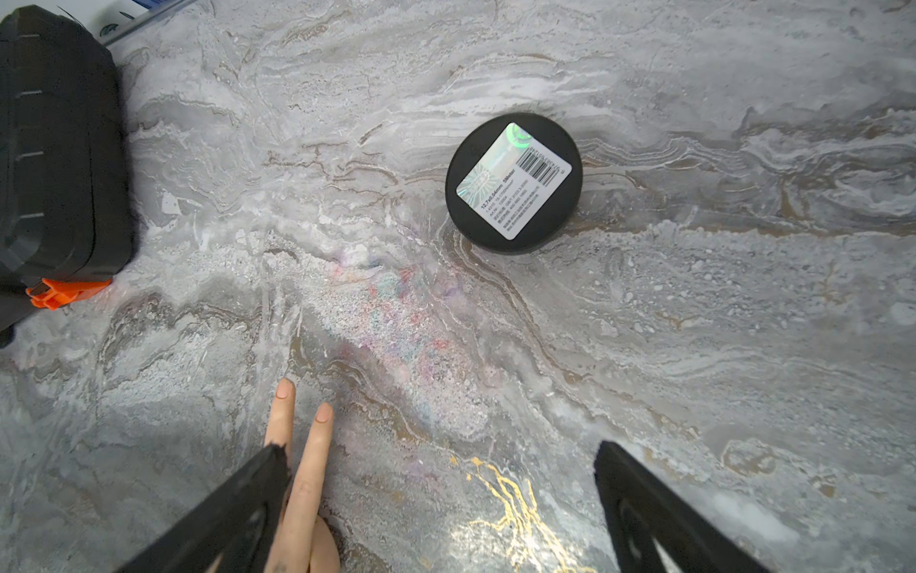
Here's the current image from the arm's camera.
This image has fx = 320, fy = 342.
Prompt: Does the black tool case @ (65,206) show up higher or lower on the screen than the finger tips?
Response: In the photo, the black tool case @ (65,206) appears higher than the finger tips.

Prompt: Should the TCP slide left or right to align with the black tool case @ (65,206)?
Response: Easy: left.

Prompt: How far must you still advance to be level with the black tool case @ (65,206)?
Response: Around 8.5 in to go.

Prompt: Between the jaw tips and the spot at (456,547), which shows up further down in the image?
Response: The spot at (456,547) is further down in the image.

